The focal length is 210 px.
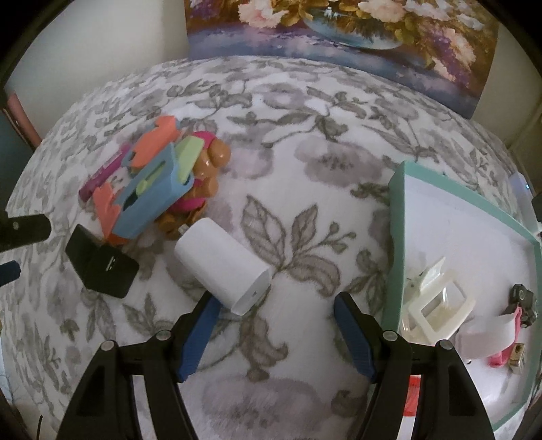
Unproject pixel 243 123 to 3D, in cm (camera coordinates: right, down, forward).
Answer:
(-3.1, -11.2, 18.0)

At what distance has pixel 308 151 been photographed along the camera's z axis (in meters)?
0.164

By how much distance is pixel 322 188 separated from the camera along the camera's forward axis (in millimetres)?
151

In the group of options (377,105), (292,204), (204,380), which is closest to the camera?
(204,380)

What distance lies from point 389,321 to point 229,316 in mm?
95

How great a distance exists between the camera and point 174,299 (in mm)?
120

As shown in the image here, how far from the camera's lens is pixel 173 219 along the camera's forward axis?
12.3 centimetres

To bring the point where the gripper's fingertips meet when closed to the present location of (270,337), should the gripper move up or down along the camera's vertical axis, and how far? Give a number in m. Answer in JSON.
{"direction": "down", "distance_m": 0.022}

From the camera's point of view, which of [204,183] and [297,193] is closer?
[204,183]

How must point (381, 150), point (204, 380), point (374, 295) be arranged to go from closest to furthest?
point (204, 380)
point (374, 295)
point (381, 150)

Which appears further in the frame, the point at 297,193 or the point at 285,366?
the point at 297,193

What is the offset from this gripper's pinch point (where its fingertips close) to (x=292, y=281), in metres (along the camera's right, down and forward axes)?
(0.010, -0.010, -0.004)

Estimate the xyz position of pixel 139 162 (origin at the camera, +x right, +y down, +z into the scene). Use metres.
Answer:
(-0.117, -0.066, 0.144)

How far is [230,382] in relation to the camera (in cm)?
10.2

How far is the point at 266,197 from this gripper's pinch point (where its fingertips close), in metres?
0.069

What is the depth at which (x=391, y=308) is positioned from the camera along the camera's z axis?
0.333 feet

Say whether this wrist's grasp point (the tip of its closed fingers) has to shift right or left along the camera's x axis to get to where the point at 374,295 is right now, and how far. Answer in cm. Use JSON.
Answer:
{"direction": "right", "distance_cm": 6.3}

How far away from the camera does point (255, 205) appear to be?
5.72 inches

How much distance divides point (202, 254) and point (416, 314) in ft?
0.391

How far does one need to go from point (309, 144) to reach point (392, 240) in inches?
4.17

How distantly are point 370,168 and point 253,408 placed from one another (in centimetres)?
20.0

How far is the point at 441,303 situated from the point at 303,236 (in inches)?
4.60

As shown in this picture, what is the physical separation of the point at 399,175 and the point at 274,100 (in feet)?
0.517

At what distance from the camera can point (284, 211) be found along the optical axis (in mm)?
143

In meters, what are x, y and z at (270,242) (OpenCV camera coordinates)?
(-0.003, 0.003, 0.135)

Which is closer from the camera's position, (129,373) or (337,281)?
(129,373)

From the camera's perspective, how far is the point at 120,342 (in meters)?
0.106
